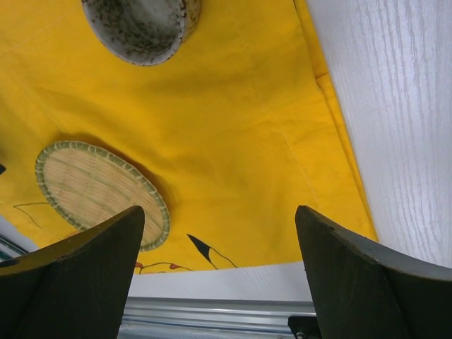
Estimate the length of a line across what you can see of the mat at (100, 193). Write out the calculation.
Real size ≈ 17.5 cm
Endpoints: (36, 161), (169, 228)
Size in pixels = sqrt((169 - 36)^2 + (228 - 161)^2) = 149 px
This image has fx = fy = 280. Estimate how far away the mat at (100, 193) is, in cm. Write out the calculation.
Distance = focal length * real size / size in pixels = 280 * 17.5 / 149 = 32.9 cm
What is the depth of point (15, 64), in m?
0.265
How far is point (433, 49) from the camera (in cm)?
17.6
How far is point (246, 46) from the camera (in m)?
0.203
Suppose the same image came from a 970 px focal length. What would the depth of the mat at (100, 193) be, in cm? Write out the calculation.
Distance = focal length * real size / size in pixels = 970 * 17.5 / 149 = 113.9 cm
